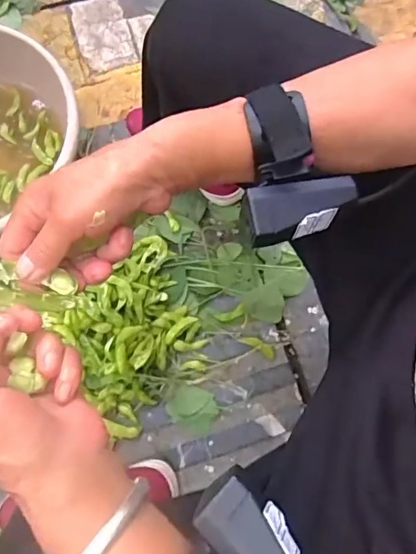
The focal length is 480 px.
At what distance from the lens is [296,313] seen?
765mm

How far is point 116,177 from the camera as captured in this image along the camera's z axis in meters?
0.263

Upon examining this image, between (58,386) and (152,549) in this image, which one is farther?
(58,386)

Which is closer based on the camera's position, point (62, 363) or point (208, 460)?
point (62, 363)

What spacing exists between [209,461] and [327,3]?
818 millimetres

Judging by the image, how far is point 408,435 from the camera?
0.340 m

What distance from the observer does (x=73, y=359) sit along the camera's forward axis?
0.294 meters

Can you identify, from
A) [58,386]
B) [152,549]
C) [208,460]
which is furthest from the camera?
[208,460]

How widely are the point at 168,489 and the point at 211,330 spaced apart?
215 millimetres

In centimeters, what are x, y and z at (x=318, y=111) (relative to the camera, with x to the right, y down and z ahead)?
(6.6, -10.1, 27.4)

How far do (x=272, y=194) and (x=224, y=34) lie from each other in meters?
0.147

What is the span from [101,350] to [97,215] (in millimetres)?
451

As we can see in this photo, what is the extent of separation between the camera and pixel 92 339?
0.678 m

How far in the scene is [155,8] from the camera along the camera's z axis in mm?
838

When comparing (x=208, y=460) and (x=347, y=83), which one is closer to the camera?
(x=347, y=83)

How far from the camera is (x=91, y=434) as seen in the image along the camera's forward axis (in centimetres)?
27.4

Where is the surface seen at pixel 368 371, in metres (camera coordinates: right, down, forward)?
(0.113, 0.063, 0.355)

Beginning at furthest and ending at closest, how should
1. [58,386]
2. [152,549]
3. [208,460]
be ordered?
[208,460] > [58,386] > [152,549]

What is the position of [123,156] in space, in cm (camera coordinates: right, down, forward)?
(-4.9, -7.1, 26.6)

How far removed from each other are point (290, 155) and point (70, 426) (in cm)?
19.1

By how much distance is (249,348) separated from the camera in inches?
29.10

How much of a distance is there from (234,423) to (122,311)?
0.230 m

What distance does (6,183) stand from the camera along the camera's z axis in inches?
28.99
